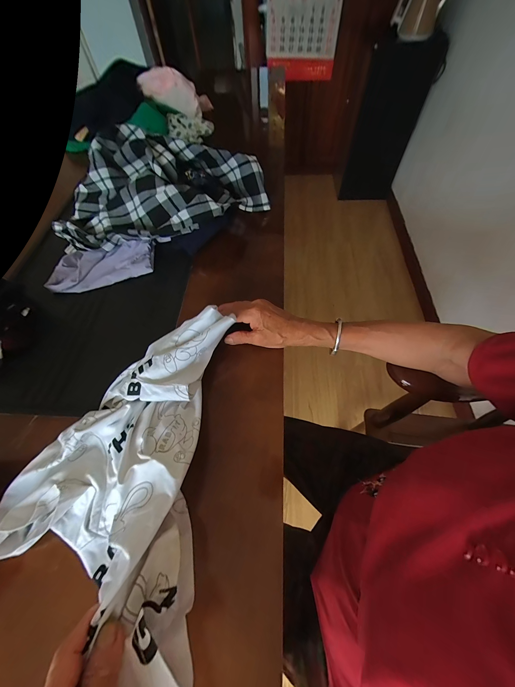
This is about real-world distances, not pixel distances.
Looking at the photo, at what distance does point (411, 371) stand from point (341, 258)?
49.70 inches

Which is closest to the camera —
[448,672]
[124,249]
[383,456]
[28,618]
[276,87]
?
[448,672]

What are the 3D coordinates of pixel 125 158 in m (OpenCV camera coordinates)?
(-0.262, -0.368, 0.502)

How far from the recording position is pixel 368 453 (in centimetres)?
47.7

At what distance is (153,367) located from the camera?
33.6cm

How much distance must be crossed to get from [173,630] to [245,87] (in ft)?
7.362

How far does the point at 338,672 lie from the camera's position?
0.963 ft

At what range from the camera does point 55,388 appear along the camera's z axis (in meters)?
0.414

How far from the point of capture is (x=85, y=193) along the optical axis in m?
0.549

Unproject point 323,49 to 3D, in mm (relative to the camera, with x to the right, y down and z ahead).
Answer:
(354, -1565, 1347)

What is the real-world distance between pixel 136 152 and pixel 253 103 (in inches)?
65.41

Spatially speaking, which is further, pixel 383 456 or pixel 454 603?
pixel 383 456

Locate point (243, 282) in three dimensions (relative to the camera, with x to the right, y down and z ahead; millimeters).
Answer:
(-29, -124, 517)

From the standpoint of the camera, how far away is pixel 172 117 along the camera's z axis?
2.471 feet

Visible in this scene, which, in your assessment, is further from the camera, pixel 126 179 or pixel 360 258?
pixel 360 258

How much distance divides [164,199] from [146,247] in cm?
11.1

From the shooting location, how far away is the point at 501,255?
123.9 cm

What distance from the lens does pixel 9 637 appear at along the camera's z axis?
0.890 feet

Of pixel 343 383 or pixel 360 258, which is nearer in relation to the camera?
pixel 343 383

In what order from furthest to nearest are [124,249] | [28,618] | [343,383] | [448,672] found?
[343,383]
[124,249]
[28,618]
[448,672]

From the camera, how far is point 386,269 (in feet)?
4.295

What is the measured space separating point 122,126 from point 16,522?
2.211 feet

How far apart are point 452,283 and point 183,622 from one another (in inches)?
68.35
